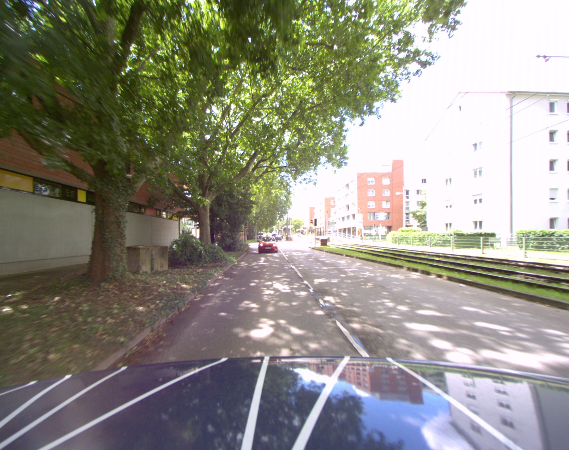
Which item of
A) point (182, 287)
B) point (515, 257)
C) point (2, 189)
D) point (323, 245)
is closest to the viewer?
point (182, 287)

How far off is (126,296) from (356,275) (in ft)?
25.1

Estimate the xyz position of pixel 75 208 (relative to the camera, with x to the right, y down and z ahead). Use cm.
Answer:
(-1026, -81, 1096)

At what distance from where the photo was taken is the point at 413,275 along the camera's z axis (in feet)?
30.0

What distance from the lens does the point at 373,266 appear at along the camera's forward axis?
11.7 meters

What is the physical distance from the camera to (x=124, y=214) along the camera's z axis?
557cm

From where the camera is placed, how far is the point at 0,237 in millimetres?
7620

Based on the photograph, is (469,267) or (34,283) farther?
(469,267)

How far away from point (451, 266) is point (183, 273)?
41.4 ft

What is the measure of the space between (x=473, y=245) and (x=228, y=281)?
71.3 feet

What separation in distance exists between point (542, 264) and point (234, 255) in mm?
16729

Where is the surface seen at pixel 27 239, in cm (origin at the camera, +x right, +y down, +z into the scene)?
(-1009, 54, 855)

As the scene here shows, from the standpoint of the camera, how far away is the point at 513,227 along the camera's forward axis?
23.9 m

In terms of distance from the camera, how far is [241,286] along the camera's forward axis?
304 inches

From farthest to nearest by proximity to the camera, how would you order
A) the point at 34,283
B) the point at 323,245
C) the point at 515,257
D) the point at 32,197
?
the point at 323,245 > the point at 515,257 > the point at 32,197 > the point at 34,283

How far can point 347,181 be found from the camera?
6526cm

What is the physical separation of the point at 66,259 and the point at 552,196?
126ft

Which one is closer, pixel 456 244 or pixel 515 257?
pixel 515 257

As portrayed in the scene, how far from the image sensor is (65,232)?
33.9 feet

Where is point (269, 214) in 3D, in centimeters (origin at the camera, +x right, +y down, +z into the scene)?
(-387, -240, 5780)

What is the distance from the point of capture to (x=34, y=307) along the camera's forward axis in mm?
4231

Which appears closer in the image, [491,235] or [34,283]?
[34,283]

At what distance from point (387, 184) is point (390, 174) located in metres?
2.51
